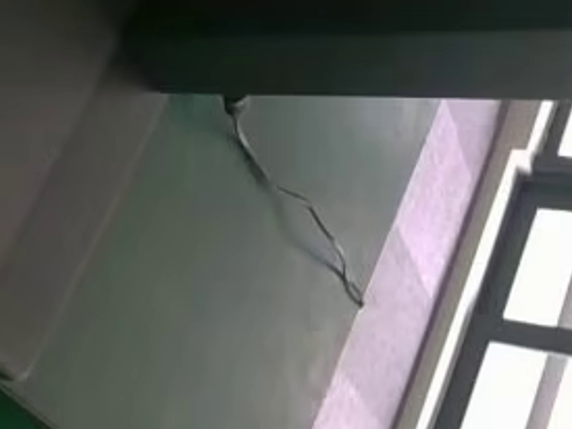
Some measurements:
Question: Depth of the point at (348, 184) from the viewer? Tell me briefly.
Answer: Roughly 67.8 centimeters from the viewpoint.

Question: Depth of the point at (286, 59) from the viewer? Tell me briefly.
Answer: Roughly 36.0 centimeters from the viewpoint.

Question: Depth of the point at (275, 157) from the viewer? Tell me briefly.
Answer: Roughly 58.4 centimeters from the viewpoint.

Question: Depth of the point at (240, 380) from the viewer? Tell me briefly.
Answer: Roughly 57.7 centimeters from the viewpoint.

